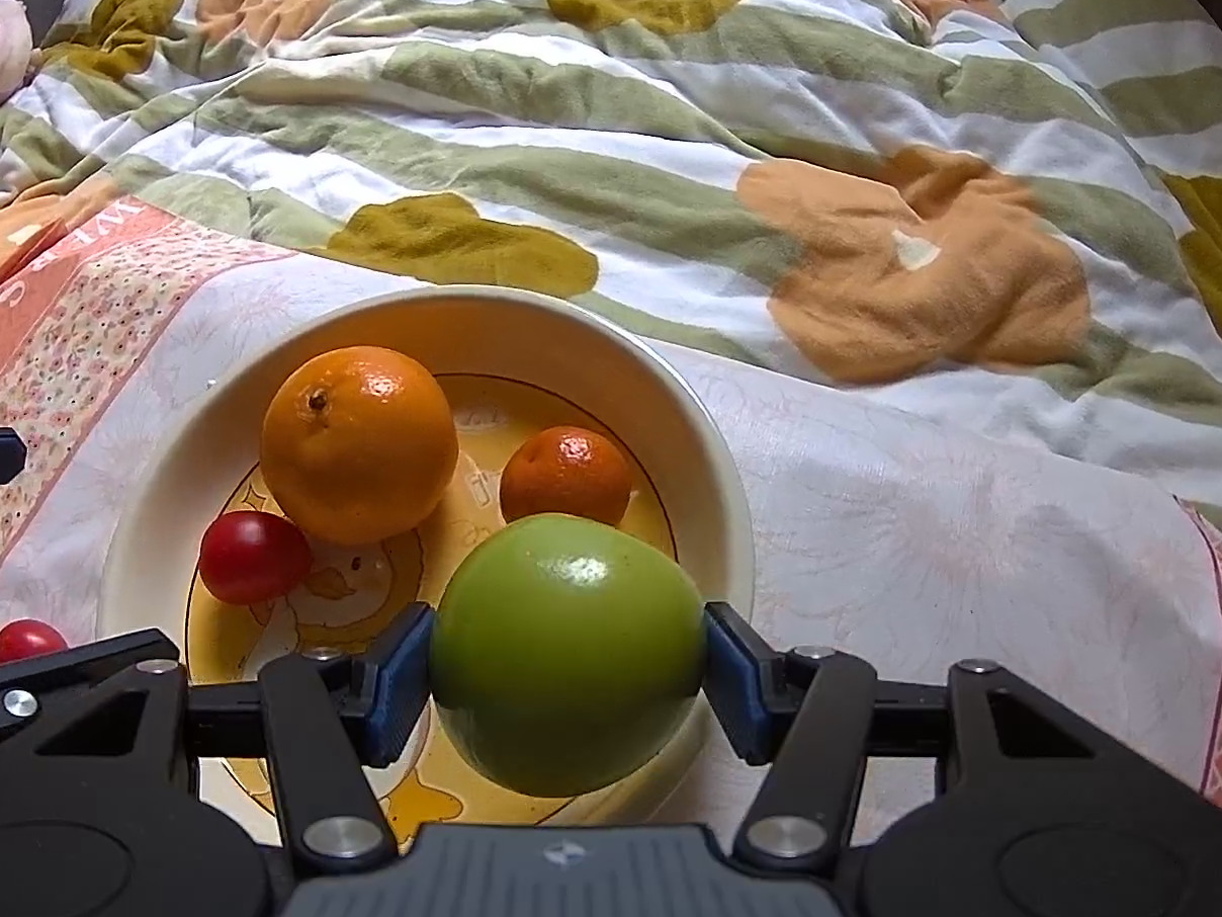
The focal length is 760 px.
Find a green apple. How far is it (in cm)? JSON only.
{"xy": [570, 641], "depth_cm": 11.4}
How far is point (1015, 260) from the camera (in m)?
0.47
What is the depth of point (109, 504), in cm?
27.8
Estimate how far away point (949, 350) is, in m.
0.47
